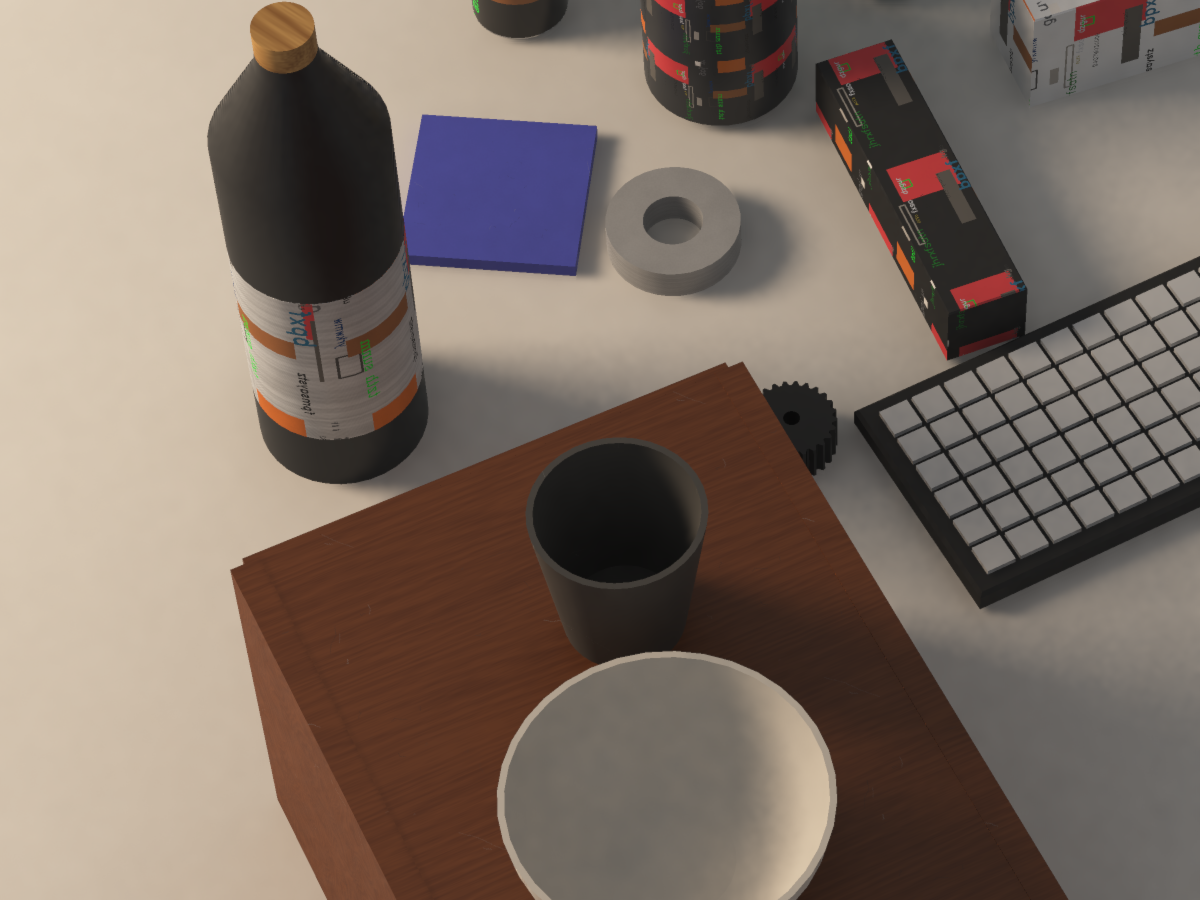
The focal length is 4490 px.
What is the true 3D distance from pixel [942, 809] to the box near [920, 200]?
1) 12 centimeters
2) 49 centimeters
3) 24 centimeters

2) 49 centimeters

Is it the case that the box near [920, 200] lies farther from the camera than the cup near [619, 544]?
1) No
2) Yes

2) Yes

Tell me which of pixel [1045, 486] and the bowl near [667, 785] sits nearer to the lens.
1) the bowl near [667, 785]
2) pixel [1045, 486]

1) the bowl near [667, 785]

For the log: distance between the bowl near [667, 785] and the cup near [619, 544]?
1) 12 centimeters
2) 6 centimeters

1) 12 centimeters

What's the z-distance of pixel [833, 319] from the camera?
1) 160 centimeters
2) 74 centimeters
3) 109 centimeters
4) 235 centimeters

4) 235 centimeters

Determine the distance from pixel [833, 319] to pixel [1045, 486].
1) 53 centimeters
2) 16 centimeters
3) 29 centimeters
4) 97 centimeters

2) 16 centimeters

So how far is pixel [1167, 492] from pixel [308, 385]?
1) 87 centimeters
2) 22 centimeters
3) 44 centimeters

3) 44 centimeters

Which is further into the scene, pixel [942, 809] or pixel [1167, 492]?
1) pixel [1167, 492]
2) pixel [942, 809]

1) pixel [1167, 492]

